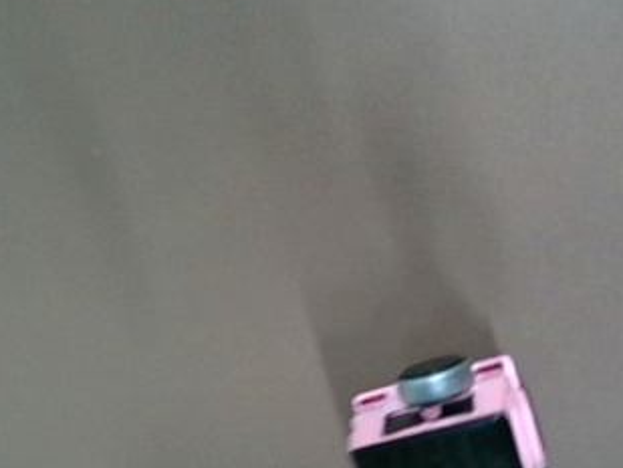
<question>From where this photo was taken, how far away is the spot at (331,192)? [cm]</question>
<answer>24.0</answer>
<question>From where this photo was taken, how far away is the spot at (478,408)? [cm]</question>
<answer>19.3</answer>
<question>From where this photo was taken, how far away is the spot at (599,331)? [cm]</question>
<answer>22.5</answer>
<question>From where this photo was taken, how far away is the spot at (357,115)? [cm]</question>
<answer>23.8</answer>
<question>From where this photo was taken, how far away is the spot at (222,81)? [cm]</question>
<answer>24.6</answer>
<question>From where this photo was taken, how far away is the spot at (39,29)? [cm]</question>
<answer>25.7</answer>
